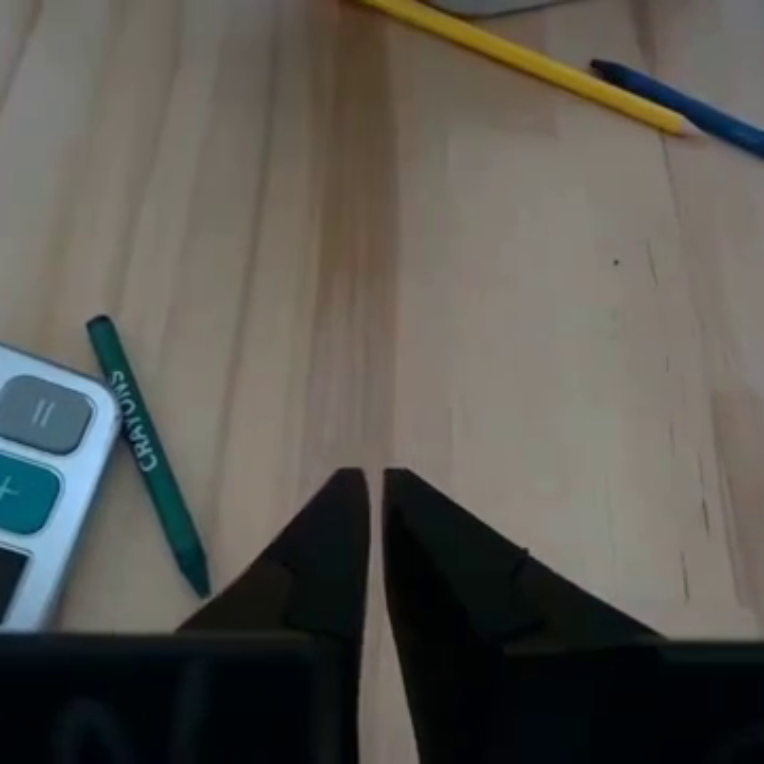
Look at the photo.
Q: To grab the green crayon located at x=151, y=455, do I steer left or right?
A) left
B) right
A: A
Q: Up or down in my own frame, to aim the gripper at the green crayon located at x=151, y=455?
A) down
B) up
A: A
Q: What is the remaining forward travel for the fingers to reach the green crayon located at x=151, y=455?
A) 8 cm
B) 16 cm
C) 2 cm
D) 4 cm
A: A
